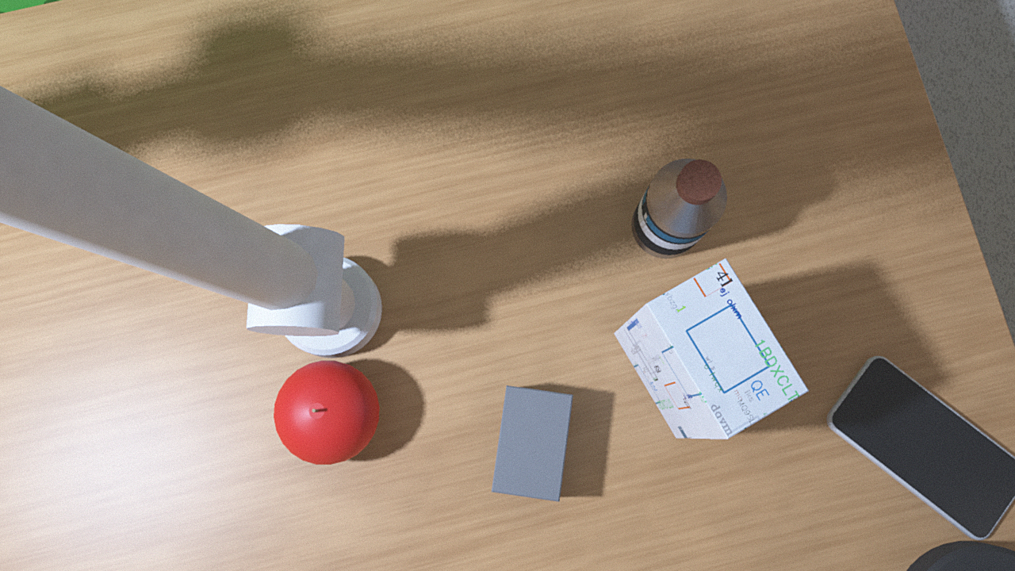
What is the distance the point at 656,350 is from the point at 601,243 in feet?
0.516

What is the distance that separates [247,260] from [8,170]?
0.176m

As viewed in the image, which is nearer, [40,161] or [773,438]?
[40,161]

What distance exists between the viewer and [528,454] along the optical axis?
654mm

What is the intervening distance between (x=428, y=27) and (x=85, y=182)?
1.565 feet

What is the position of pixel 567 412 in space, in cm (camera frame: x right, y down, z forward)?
(4.6, 9.9, 65.9)

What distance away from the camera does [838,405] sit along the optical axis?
0.702 metres

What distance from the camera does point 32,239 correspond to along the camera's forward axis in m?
0.731

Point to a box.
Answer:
[710, 357]

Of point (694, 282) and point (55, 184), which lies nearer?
point (55, 184)

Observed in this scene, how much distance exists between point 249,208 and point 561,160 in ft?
0.898

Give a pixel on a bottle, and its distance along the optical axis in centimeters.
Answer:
(679, 208), 62.4 centimeters

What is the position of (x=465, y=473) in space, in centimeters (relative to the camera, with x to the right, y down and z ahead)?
(-3.4, 15.4, 69.9)

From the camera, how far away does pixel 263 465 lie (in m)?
0.699

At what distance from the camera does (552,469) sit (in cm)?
65.2

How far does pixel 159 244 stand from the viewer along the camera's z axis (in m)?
0.400

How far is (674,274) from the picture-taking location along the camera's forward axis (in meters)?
0.728

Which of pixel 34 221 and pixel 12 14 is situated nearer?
pixel 34 221

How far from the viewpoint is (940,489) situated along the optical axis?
0.690 meters
